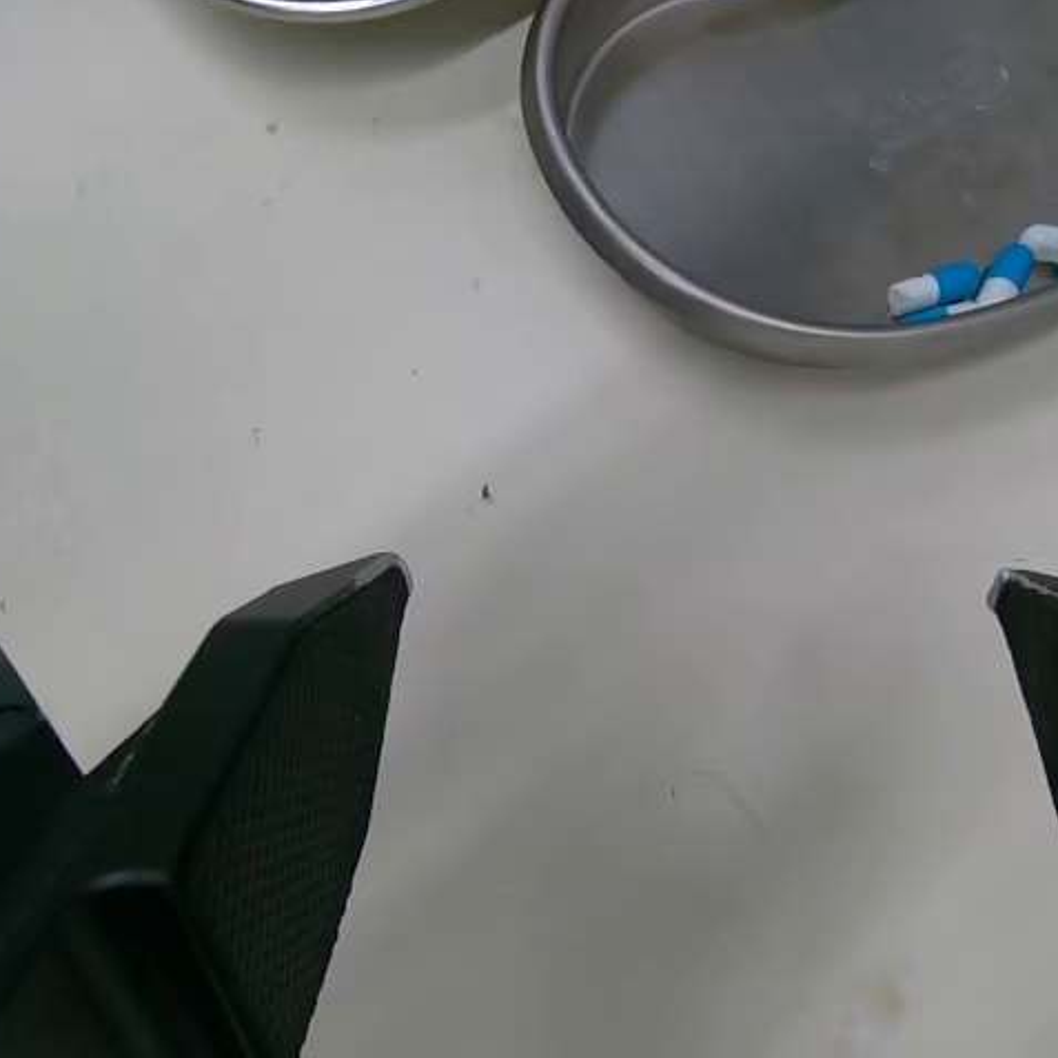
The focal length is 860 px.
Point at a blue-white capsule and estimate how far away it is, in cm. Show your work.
Location: (952, 282)
Endpoints: (888, 300), (978, 277)
Span in pixels = sqrt((978 - 888)^2 + (300 - 277)^2) = 93 px
Real span: about 1.9 cm
Depth = focal length * real span / span in pixels = 860 * 1.9 / 93 = 17.6 cm
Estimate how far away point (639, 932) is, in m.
0.144
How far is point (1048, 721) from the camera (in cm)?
9.3
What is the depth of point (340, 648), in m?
0.080
